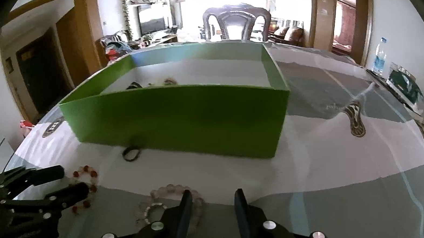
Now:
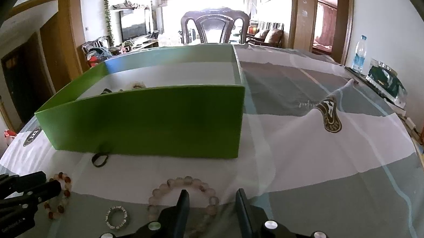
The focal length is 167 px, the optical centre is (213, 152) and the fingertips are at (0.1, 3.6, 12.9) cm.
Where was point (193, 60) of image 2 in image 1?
[224, 58]
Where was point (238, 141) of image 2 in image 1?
[277, 142]
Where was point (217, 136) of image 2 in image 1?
[257, 136]
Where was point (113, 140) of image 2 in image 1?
[144, 135]
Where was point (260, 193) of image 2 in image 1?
[294, 192]
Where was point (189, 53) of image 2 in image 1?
[219, 50]
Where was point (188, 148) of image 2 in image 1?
[227, 146]
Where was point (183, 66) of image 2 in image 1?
[213, 63]
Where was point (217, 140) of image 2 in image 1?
[257, 140]
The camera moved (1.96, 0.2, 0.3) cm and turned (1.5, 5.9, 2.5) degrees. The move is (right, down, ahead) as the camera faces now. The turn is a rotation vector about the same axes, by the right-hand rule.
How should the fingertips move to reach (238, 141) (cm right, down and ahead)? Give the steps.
In image 1: (277, 142)
Lens distortion: too large to triangulate
Depth by eye ~ 14.4 cm
Right of the camera = (x - centre x) * depth / focal length = (238 - 213) * 14.4 / 167 = 2.2 cm
Down from the camera = (y - centre y) * depth / focal length = (141 - 152) * 14.4 / 167 = -0.9 cm
From the fingertips = (right, down, depth) - fingertips = (2.2, -0.9, 14.4) - (0.1, 3.6, 12.9) = (2.1, -4.5, 1.5) cm
Between the fingers? no
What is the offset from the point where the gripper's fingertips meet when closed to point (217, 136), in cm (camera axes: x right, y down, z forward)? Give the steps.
In image 1: (257, 136)
Lens distortion: too large to triangulate
Depth by eye ~ 14.1 cm
Right of the camera = (x - centre x) * depth / focal length = (217 - 213) * 14.1 / 167 = 0.3 cm
Down from the camera = (y - centre y) * depth / focal length = (136 - 152) * 14.1 / 167 = -1.4 cm
From the fingertips = (right, down, depth) - fingertips = (0.3, -1.4, 14.1) - (0.1, 3.6, 12.9) = (0.2, -5.0, 1.2) cm
Between the fingers? no
